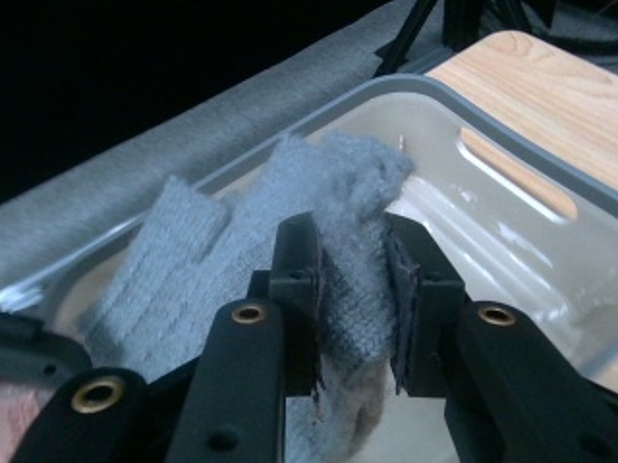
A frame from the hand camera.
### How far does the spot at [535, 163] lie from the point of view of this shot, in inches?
about 8.5 in

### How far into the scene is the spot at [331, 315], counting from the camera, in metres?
about 0.087 m

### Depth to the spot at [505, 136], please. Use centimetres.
about 22.3 cm

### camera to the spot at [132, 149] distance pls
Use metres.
about 1.132 m

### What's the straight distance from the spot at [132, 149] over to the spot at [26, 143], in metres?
about 0.259 m

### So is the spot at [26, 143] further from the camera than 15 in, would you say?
yes

